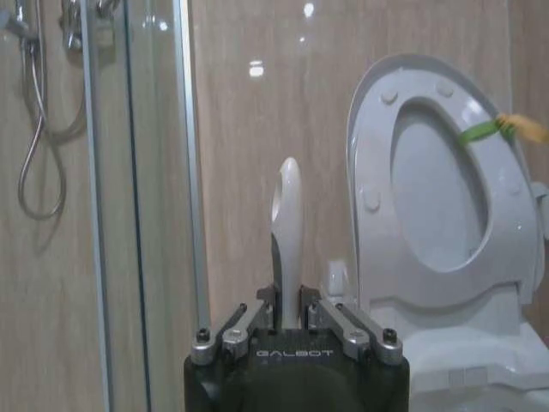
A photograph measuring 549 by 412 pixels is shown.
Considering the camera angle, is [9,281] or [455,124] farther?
[9,281]

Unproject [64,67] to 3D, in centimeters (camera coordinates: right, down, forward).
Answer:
(-71.3, -35.2, 92.1)

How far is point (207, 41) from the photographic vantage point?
0.946 metres

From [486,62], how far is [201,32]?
3.267ft

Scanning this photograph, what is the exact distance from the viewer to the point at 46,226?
2.980 ft

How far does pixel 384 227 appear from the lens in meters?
0.585

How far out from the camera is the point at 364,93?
685 mm

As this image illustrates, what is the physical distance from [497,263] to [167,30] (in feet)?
3.170

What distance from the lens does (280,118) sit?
938mm

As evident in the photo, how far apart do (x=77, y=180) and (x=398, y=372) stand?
1.082 m

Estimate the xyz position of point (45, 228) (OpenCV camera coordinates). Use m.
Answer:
(-0.768, 0.050, 0.908)

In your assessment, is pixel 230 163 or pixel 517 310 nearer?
pixel 517 310

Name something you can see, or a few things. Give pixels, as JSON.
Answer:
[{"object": "toilet brush", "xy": [286, 233]}]

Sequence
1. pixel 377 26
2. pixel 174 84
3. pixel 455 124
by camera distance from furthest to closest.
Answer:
pixel 377 26 > pixel 174 84 > pixel 455 124

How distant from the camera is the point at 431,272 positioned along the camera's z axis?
59.1 cm

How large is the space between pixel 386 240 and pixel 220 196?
0.549 meters

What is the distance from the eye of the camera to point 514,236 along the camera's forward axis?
22.86 inches

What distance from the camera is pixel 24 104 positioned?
35.98 inches
